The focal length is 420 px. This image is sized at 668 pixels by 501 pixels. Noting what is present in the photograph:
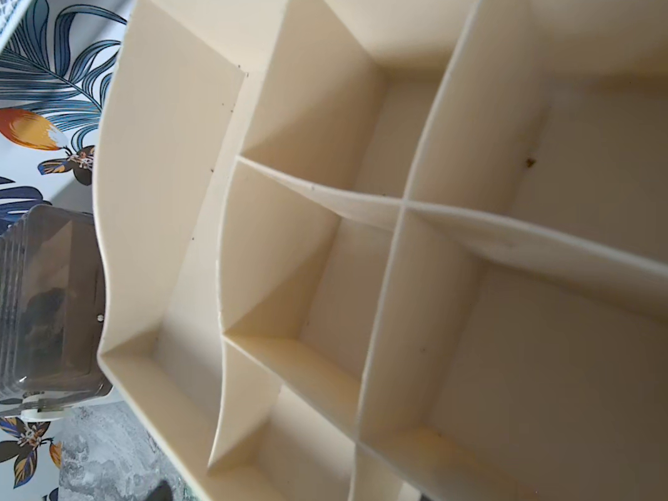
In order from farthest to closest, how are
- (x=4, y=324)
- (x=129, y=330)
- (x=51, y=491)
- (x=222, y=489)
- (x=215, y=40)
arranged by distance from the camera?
(x=51, y=491), (x=4, y=324), (x=129, y=330), (x=215, y=40), (x=222, y=489)

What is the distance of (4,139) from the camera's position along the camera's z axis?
0.506m

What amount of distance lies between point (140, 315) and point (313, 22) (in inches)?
5.77

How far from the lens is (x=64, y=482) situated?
2.206 ft

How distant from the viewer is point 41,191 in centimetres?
61.7

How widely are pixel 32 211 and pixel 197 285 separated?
316 millimetres

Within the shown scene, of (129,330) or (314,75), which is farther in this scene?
(129,330)

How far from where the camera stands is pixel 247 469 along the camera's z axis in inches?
6.04

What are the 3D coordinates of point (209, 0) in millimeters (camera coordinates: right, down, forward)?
(-43, -80, 145)

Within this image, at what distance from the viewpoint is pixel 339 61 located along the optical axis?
13.0 centimetres

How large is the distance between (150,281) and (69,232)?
0.291m

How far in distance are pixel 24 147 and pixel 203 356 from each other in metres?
0.515

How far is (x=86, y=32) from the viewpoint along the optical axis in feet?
1.307

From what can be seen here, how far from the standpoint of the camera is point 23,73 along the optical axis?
16.81 inches

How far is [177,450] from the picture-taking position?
0.153m

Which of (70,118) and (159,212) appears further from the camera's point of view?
(70,118)

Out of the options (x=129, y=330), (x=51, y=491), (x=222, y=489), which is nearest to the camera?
(x=222, y=489)

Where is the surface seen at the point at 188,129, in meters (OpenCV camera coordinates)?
(-0.065, -0.050, 0.183)

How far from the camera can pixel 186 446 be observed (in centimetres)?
15.6

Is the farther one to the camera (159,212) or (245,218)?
(159,212)

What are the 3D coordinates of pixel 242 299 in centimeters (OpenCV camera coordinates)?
(-3.0, 1.5, 13.1)

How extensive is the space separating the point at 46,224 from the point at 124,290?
11.56 inches

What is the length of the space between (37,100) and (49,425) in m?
0.592
